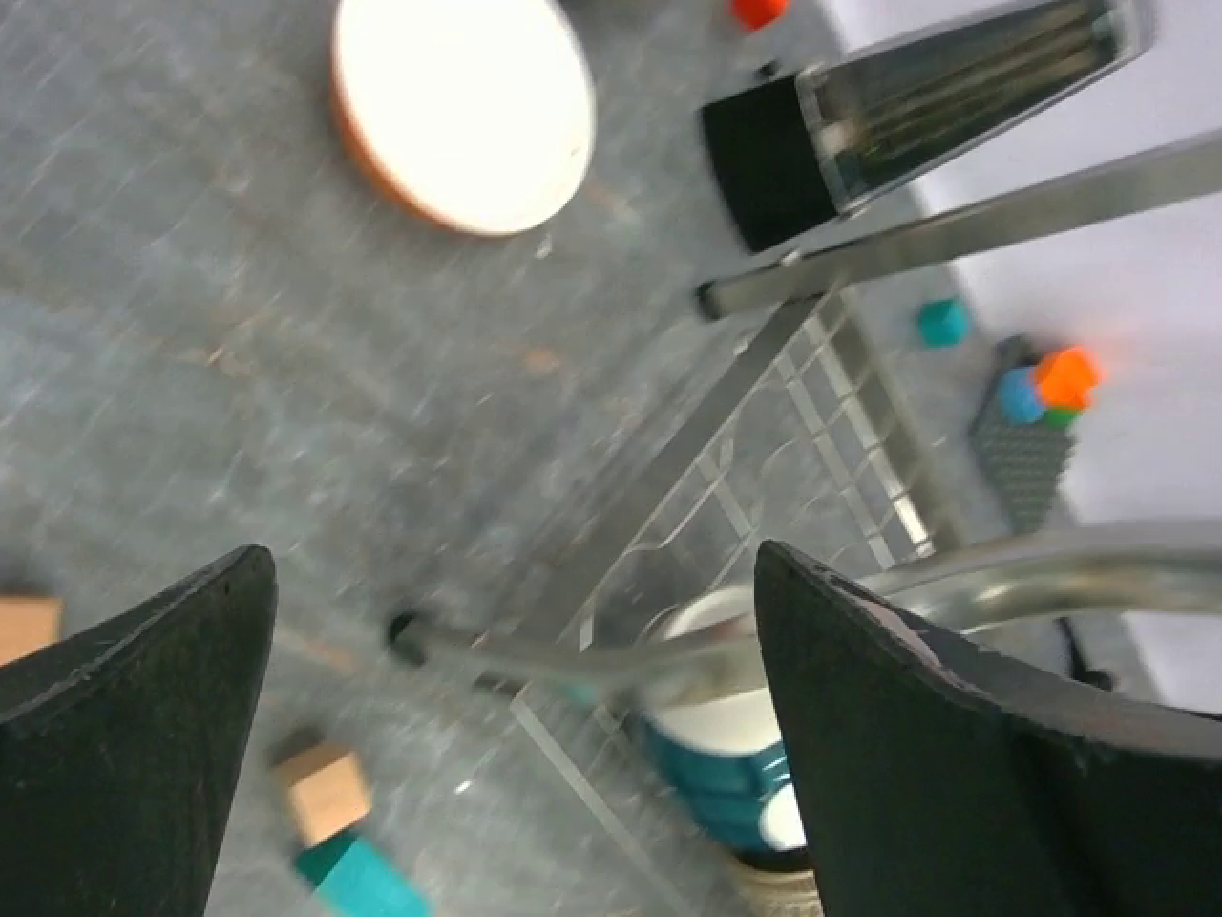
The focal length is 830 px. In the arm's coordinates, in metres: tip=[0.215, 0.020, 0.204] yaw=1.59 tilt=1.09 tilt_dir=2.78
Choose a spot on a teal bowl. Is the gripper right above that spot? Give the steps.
Teal bowl: pixel (720, 755)
Spot straight below the gripper: (208, 549)
Error right in the image: about 0.157 m
Error up in the image: about -0.078 m
Image right, in the arm's axes = (cos(yaw), sin(yaw)) = (cos(1.59), sin(1.59)) = (-0.019, 1.000)
Image up, in the arm's axes = (-sin(yaw), cos(yaw)) = (-1.000, -0.019)
Move = error right * image right + error up * image up = 0.157 * (-0.019, 1.000) + (-0.078) * (-1.000, -0.019) = (0.075, 0.158) m
New position = tip + move = (0.215, 0.020) + (0.075, 0.158) = (0.290, 0.178) m
Length of the move = sqrt(0.075^2 + 0.158^2) = 0.175 m
Lined up (within 0.02 m)? 0.175 >= 0.02, so no
